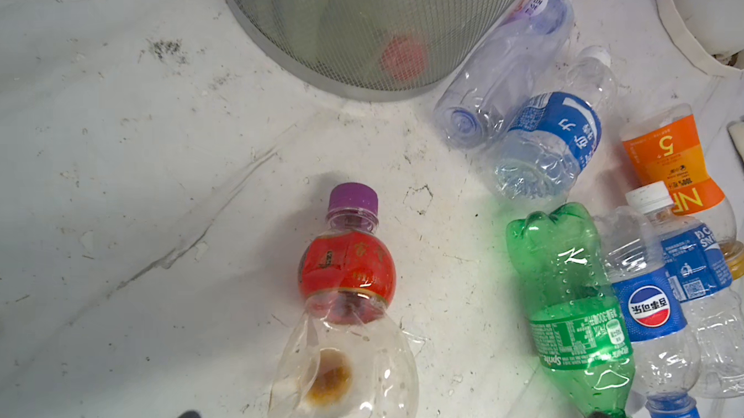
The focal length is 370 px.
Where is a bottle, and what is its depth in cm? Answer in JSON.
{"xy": [552, 243], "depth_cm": 24.8}
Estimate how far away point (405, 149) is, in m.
0.29
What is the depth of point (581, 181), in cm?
34.5
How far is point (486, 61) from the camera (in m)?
0.27
